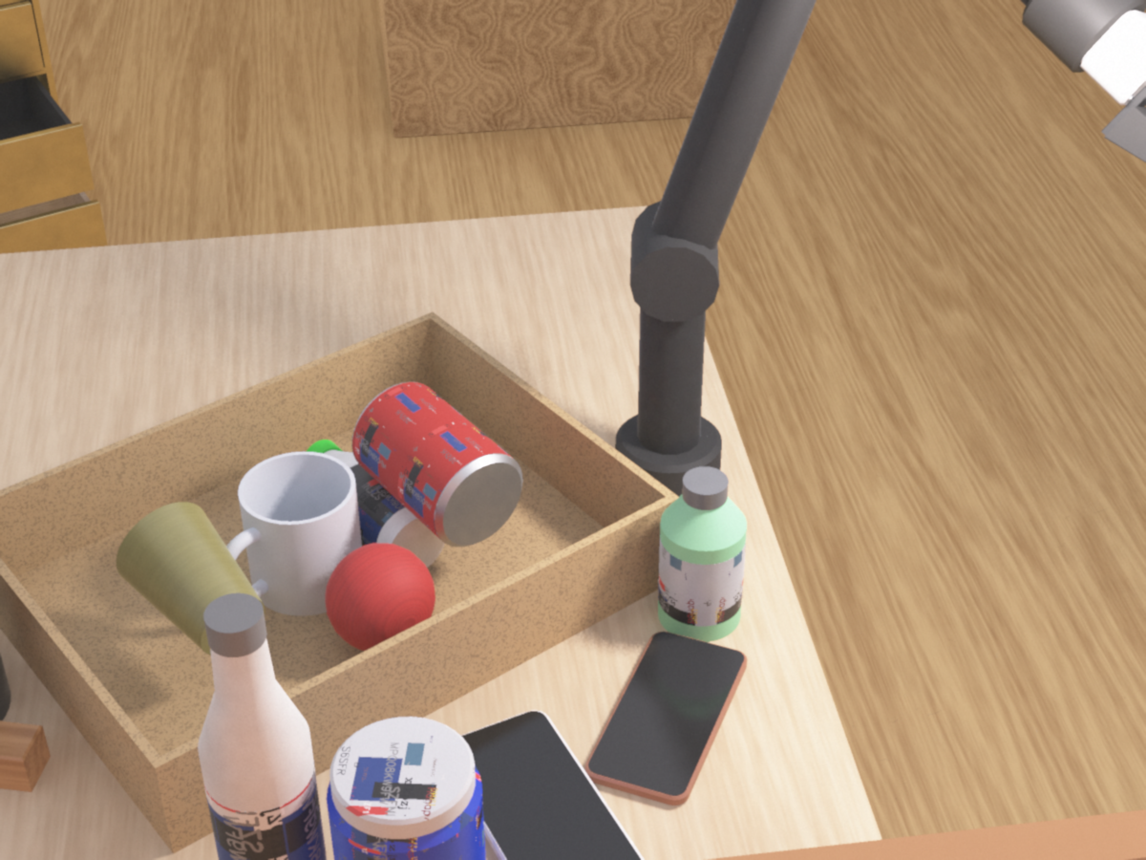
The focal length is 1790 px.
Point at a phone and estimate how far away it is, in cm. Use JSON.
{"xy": [667, 719], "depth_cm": 115.8}
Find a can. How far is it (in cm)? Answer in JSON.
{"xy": [436, 463], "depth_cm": 120.2}
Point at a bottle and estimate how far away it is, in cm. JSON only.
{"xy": [702, 559], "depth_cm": 118.2}
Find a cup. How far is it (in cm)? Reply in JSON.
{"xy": [180, 567], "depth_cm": 114.0}
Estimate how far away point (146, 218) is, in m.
2.913
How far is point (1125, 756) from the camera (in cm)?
196.0
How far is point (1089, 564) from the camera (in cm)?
221.6
